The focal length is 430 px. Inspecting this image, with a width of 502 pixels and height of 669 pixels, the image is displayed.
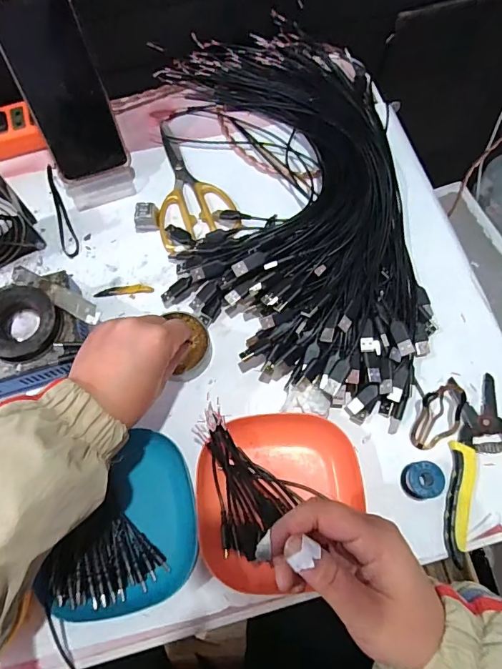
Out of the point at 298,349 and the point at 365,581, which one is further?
the point at 298,349

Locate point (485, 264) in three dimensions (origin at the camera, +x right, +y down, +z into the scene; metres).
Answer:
(0.437, -0.131, 0.807)

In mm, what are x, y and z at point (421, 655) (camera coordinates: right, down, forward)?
(96, 181, 245)

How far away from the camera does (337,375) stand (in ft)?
1.263

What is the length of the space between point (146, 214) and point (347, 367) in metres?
0.268

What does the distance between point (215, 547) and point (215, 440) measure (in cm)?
8.6

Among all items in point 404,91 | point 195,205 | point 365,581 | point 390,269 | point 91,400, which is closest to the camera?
point 365,581

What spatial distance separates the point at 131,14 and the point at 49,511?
524 mm

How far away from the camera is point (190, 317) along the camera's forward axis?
0.429m

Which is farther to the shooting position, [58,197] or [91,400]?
[58,197]

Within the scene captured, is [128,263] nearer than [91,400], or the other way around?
[91,400]

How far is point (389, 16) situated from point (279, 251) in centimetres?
36.9

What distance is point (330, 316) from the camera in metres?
0.408

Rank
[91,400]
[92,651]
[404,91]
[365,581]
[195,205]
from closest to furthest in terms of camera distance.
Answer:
[365,581]
[91,400]
[92,651]
[195,205]
[404,91]

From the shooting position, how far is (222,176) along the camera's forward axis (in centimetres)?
50.4

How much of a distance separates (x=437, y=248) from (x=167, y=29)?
1.321ft

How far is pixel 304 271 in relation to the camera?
421 mm

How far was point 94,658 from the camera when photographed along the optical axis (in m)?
0.353

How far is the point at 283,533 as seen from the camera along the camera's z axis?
0.262 meters

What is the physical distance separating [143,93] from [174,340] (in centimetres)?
38.4

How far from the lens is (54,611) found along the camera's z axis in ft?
1.125

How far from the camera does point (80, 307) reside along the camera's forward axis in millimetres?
408

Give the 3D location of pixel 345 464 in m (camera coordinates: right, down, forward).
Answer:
(0.082, 0.114, 0.378)
